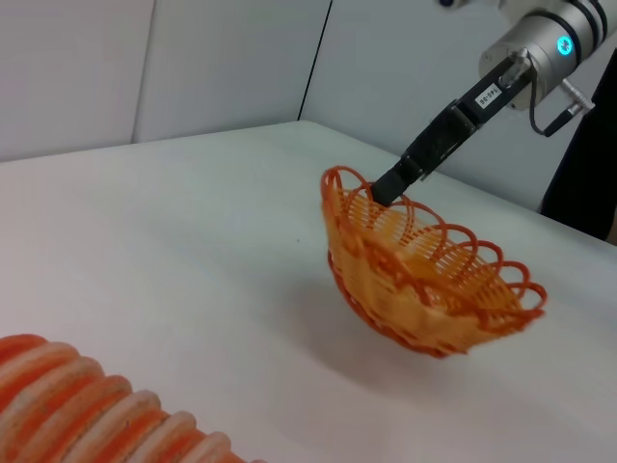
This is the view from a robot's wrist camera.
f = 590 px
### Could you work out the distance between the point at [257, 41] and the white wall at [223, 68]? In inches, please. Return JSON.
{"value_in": 2.6}

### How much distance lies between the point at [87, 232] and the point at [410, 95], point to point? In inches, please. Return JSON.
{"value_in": 21.2}

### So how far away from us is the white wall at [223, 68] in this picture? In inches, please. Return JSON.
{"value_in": 25.7}

